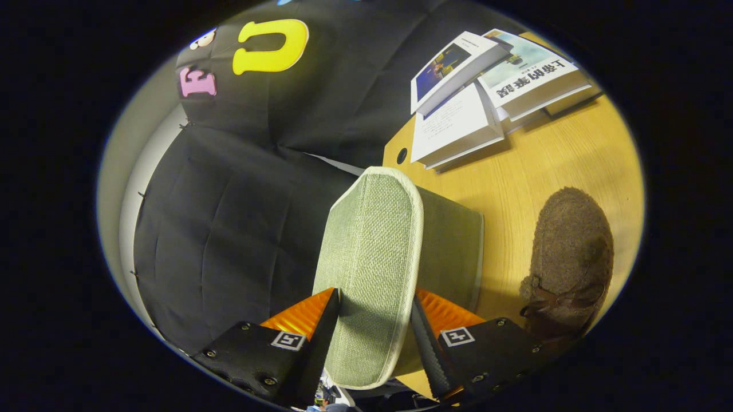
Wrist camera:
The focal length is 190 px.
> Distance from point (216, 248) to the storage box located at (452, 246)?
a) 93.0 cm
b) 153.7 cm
a
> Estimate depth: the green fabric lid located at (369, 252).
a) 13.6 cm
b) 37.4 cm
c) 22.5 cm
a
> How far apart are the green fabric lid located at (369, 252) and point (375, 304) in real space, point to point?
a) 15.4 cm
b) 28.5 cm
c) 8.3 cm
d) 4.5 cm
d
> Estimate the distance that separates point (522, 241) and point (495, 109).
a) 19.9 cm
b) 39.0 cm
a
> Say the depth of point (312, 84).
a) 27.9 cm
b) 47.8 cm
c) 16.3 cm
b
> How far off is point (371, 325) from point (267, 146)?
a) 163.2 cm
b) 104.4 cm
b
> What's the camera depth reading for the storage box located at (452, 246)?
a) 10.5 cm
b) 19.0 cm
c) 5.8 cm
b
